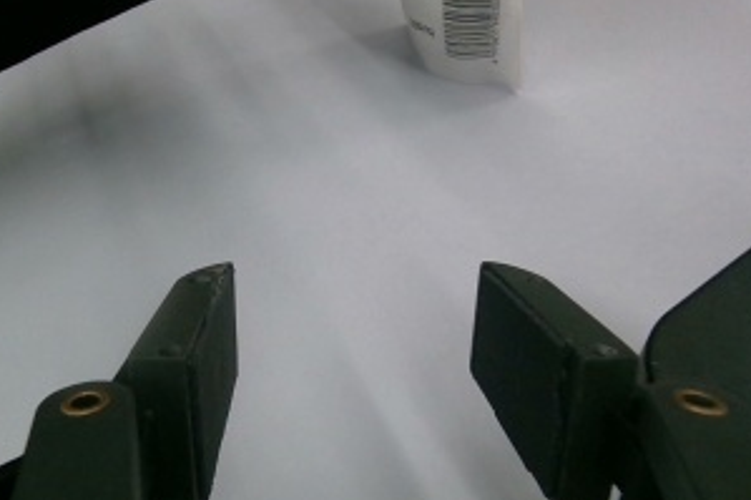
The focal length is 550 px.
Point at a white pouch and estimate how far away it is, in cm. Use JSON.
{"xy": [460, 6], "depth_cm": 24.2}
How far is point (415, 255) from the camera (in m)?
0.22
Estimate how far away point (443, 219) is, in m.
0.22
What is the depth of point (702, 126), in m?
0.22
